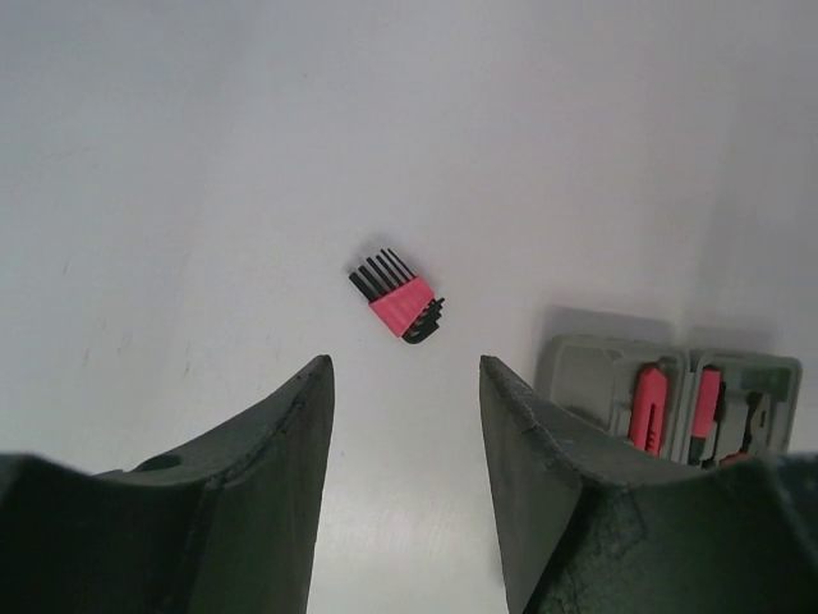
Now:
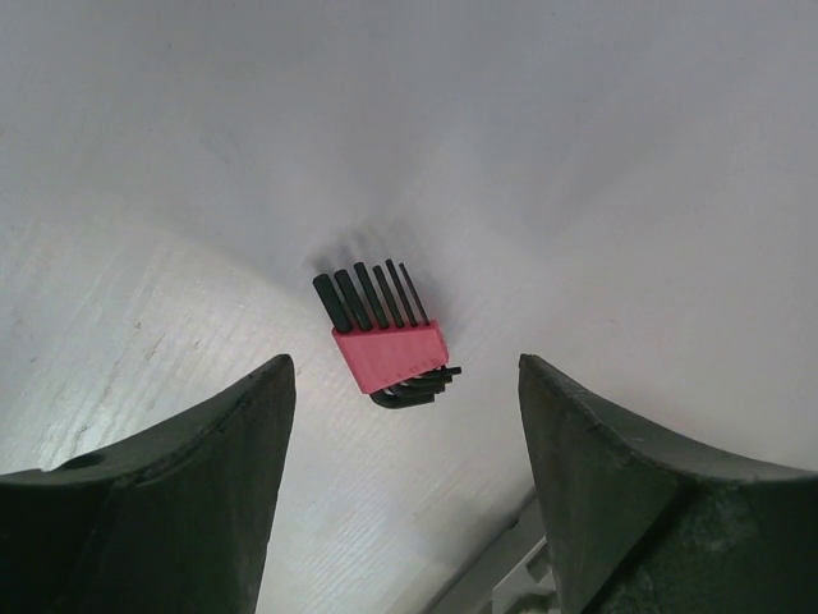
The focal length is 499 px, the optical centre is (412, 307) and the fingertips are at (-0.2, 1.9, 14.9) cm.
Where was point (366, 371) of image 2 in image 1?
[394, 320]
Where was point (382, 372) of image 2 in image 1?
[404, 317]
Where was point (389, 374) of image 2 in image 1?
[406, 315]
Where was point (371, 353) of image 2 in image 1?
[392, 305]
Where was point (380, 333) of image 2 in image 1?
[393, 292]
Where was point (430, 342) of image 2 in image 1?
[421, 287]
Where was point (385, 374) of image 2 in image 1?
[405, 318]
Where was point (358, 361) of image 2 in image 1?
[388, 316]
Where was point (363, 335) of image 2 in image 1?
[385, 297]
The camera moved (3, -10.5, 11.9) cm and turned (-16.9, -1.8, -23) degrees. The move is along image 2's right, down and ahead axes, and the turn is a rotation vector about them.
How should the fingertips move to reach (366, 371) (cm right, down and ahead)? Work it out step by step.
Match in image 1: (394, 320)
Lens distortion: small
With the camera's turn undone = (394, 320) rotated by (16.9, 1.8, 23) degrees = (435, 168)
Parallax in y = 168 - 371 = -203 px
Pixels from centre = 168 - 307 = -139 px
Depth = (focal length * move down - pixels from centre * move ahead) / parallax = (499 * (-10.5) - (-139) * 11.9) / (-203) = (-5239.5 - (-1654.1)) / (-203) = -3585.4 / (-203) = 17.7 cm
Right of the camera = (x - centre x) * depth / focal length = (366 - 412) * 17.7 / 499 = -1.6 cm
Down from the camera = (y - centre y) * depth / focal length = (371 - 307) * 17.7 / 499 = 2.3 cm
Offset = (right, down, depth) - fingertips = (-1.6, 2.3, 17.7) - (-0.2, 1.9, 14.9) = (-1.4, 0.4, 2.8) cm
If I closed now, would that point be between the fingertips? no
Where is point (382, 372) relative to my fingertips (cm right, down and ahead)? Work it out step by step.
Match in image 1: (404, 317)
Lens distortion: small
With the camera's turn undone = (404, 317) rotated by (16.9, 1.8, 23) degrees = (446, 169)
Parallax in y = 169 - 372 = -203 px
Pixels from centre = 169 - 307 = -138 px
Depth = (focal length * move down - pixels from centre * move ahead) / parallax = (499 * (-10.5) - (-138) * 11.9) / (-203) = (-5239.5 - (-1642.2)) / (-203) = -3597.3 / (-203) = 17.7 cm
Right of the camera = (x - centre x) * depth / focal length = (382 - 412) * 17.7 / 499 = -1.1 cm
Down from the camera = (y - centre y) * depth / focal length = (372 - 307) * 17.7 / 499 = 2.3 cm
Offset = (right, down, depth) - fingertips = (-1.1, 2.3, 17.7) - (-0.2, 1.9, 14.9) = (-0.9, 0.4, 2.8) cm
If I closed now, would that point be between the fingertips? no
